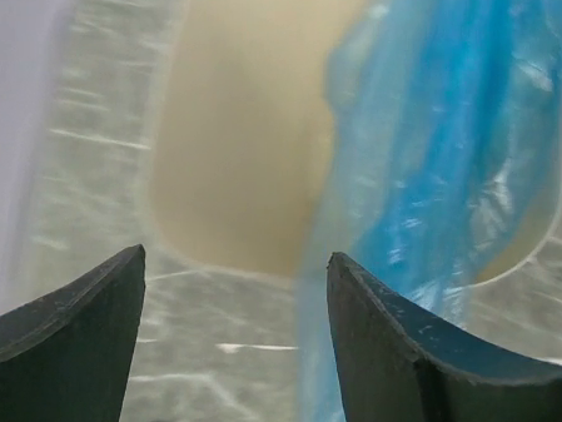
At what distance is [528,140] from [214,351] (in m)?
0.39

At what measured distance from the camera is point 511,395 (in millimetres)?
46

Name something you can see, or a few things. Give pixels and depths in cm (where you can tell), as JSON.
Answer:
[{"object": "bag", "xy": [470, 114], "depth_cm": 21.3}, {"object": "bin", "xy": [232, 152]}]

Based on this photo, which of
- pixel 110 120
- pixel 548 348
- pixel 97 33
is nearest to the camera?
pixel 548 348

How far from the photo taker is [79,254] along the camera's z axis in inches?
23.31

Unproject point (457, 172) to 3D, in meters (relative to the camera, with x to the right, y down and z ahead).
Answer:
(0.073, -0.016, 0.207)

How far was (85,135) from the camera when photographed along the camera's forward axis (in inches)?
25.15

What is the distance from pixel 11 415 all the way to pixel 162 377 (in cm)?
48.0

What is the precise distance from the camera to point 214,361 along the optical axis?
504 millimetres

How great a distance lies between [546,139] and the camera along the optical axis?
0.686 feet

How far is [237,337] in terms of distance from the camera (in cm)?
50.3

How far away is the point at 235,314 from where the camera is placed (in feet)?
1.68

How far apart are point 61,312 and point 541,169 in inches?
7.68

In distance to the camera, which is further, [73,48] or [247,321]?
[73,48]

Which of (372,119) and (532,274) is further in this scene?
(532,274)

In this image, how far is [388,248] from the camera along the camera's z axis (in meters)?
0.20

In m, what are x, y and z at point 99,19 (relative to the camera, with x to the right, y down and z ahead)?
(-0.263, -0.277, 0.689)

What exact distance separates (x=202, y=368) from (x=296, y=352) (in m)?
0.10
